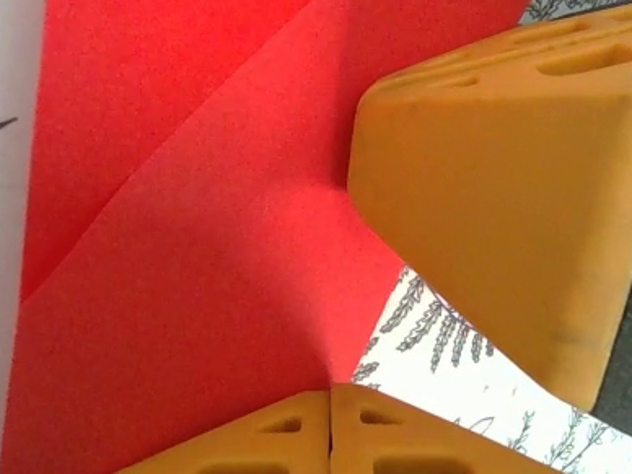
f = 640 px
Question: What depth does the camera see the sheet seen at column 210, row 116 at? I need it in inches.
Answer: 2.7

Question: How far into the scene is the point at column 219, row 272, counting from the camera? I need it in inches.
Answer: 2.9

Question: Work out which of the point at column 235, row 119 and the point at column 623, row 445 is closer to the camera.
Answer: point at column 235, row 119

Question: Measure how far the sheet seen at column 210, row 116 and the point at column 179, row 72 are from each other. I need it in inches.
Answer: 0.2

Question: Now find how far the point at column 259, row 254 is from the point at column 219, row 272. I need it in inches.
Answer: 0.2

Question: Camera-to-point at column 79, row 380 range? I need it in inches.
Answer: 2.6

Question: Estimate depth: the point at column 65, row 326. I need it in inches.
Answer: 2.5

